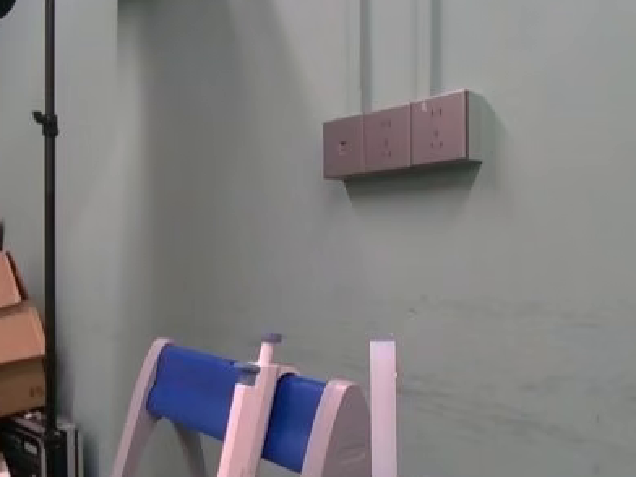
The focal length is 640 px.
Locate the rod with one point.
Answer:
(382, 422)

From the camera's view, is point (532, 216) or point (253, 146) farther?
point (253, 146)

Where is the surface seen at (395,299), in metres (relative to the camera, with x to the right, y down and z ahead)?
(0.110, 0.087, 0.901)

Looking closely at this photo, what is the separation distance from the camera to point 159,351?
65.8 centimetres

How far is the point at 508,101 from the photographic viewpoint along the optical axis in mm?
778

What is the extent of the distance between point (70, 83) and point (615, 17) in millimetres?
1476

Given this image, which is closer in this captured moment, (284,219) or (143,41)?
(284,219)

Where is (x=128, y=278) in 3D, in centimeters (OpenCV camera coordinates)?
(-43.8, 9.4, 150.4)

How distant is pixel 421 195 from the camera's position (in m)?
0.88

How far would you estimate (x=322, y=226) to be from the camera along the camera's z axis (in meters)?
1.02

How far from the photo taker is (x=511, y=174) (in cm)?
77.3

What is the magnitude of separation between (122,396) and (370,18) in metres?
1.06

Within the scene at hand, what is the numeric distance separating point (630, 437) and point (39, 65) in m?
1.94

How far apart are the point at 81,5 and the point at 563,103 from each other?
55.40 inches

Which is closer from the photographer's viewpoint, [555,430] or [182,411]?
[182,411]

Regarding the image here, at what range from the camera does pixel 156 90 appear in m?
1.42

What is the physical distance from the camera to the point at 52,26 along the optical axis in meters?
1.18

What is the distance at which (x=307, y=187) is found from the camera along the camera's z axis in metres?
1.05
